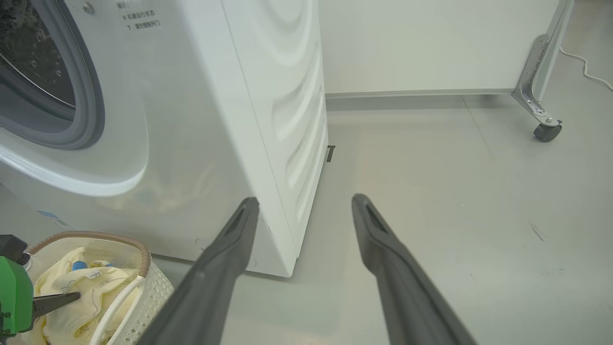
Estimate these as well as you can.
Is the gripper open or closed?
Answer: The gripper is open.
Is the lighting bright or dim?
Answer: The scene is brightly and fairly evenly lit.
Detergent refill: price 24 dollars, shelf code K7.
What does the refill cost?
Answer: 24 dollars
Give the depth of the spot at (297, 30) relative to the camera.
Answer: ~359 mm
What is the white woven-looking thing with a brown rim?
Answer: A laundry basket
